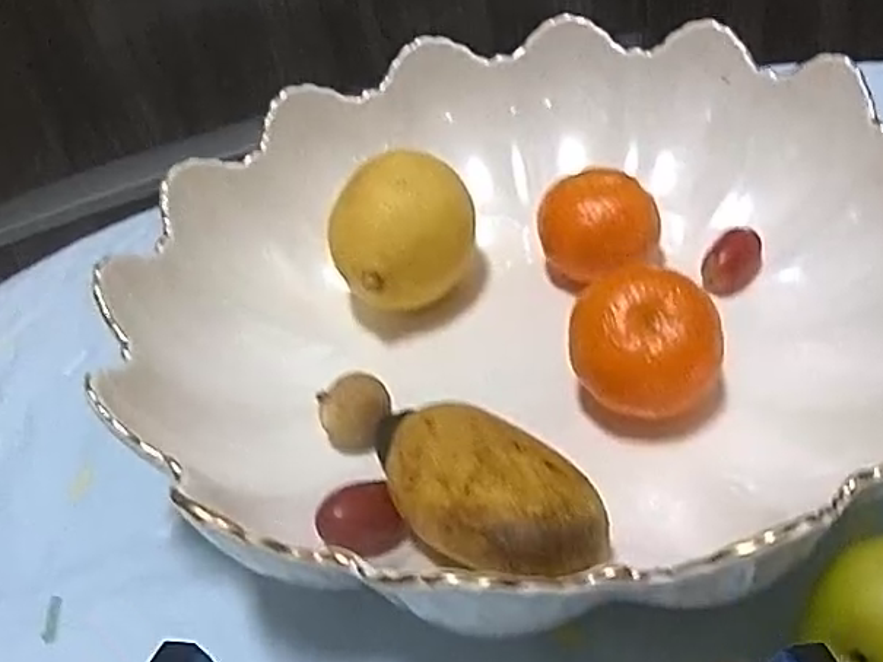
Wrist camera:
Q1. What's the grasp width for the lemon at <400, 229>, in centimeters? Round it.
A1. 5 cm

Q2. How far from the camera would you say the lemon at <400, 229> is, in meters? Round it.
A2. 0.30 m

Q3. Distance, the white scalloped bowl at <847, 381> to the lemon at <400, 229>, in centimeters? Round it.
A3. 15 cm

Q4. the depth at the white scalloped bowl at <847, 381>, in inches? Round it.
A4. 11 in

